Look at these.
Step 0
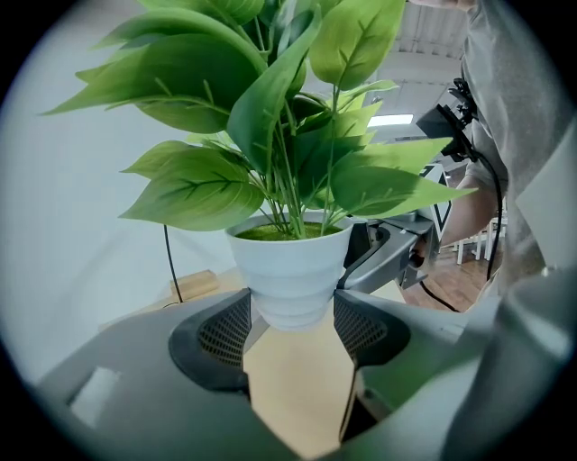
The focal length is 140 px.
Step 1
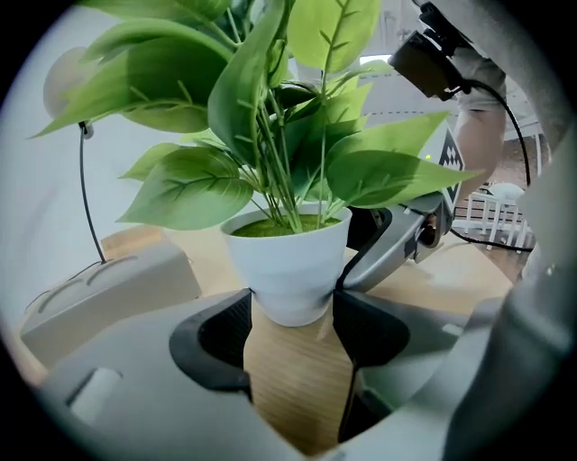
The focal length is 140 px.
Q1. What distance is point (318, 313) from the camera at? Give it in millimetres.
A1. 110 mm

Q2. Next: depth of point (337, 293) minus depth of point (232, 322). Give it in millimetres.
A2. 24 mm

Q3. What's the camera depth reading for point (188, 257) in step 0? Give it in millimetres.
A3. 597 mm

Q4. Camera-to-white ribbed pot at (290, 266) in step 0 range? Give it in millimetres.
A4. 66 mm

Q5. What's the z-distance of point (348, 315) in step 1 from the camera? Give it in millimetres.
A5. 90 mm

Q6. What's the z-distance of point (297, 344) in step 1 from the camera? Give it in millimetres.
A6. 81 mm

